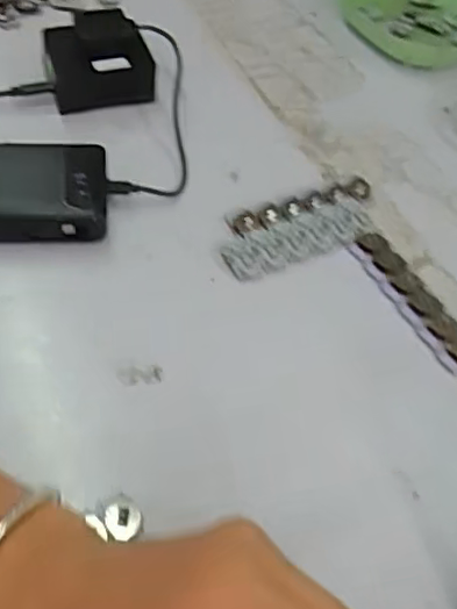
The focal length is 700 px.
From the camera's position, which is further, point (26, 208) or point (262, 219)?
point (262, 219)

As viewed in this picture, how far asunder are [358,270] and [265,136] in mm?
140

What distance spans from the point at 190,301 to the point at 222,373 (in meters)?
0.05

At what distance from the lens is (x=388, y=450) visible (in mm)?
381

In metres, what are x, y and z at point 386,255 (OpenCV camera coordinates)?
(0.103, -0.034, 0.464)

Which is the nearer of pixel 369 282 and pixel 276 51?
pixel 369 282

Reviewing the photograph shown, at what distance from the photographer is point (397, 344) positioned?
42.1 cm

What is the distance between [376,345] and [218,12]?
372 mm

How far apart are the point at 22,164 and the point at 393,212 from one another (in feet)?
0.83

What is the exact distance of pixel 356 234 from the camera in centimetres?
46.8

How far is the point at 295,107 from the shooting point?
55.7cm

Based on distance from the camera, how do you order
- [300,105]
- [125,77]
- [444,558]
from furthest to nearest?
[300,105] → [125,77] → [444,558]

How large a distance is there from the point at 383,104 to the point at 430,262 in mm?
165

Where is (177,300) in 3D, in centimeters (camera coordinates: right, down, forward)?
(-3.2, -0.3, 42.3)

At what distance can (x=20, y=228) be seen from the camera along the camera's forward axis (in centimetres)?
42.2

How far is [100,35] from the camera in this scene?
0.50 meters

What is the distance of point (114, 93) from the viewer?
0.52 metres

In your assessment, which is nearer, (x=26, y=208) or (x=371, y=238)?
(x=26, y=208)

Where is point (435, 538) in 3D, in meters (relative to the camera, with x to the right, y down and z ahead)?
(0.101, 0.114, 0.362)

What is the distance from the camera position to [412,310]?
1.438ft

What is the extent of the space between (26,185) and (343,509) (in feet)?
0.86

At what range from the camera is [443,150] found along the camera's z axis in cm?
53.8

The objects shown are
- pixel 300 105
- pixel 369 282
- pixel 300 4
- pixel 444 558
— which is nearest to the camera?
pixel 444 558
